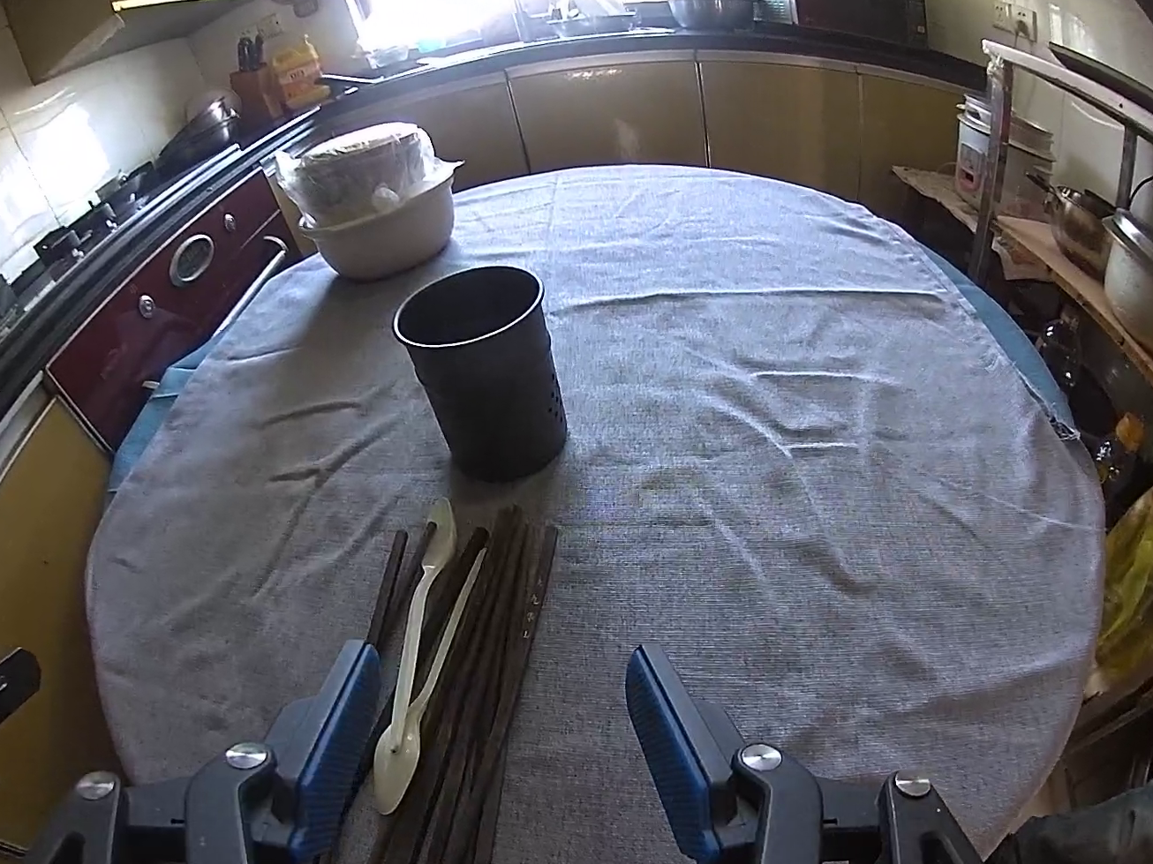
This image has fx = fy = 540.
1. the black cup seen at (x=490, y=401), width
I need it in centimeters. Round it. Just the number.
7
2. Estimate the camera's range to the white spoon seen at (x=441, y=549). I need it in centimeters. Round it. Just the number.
30
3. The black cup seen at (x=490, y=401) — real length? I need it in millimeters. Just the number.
125
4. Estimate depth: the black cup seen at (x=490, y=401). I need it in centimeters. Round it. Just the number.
28
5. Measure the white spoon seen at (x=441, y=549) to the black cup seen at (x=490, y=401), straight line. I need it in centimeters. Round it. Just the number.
8
